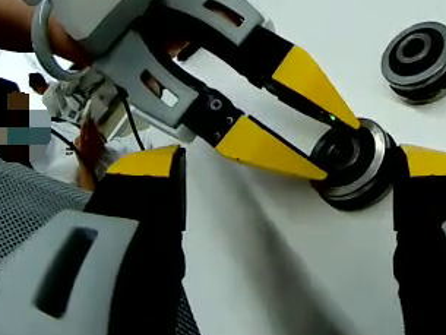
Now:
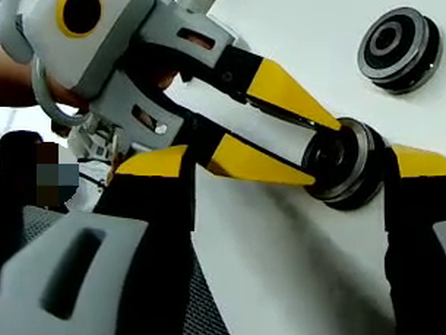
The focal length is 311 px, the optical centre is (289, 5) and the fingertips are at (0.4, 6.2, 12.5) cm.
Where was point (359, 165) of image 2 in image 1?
[374, 166]
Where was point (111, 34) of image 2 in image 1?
out of view
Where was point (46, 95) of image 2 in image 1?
[44, 44]
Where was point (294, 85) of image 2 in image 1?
[322, 77]
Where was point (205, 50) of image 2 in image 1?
[232, 26]
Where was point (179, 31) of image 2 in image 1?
[206, 2]
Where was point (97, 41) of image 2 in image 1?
out of view
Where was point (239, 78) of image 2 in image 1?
[264, 60]
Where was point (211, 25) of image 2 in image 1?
[241, 2]
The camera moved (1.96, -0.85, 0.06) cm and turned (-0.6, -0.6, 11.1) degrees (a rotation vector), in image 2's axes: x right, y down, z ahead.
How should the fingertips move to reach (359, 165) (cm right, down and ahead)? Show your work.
In image 1: (374, 166)
Lens distortion: too large to triangulate
Depth by eye ≈ 11.1 cm
Right of the camera ≈ 2.8 cm
Down from the camera ≈ 6.4 cm
From the fingertips = (right, down, depth) - fingertips = (2.8, 6.4, 11.1) - (0.4, 6.2, 12.5) = (2.4, 0.2, -1.4) cm
Would the fingertips close on that exact spot? maybe
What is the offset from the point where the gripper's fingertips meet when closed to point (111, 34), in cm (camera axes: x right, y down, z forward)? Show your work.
In image 1: out of view, so can't triangulate
Depth by eye ≈ 14.0 cm
Right of the camera ≈ -9.1 cm
Down from the camera ≈ 1.5 cm
From the fingertips = (right, down, depth) - fingertips = (-9.1, 1.5, 14.0) - (0.4, 6.2, 12.5) = (-9.5, -4.7, 1.5) cm
Would the fingertips close on that exact spot? no
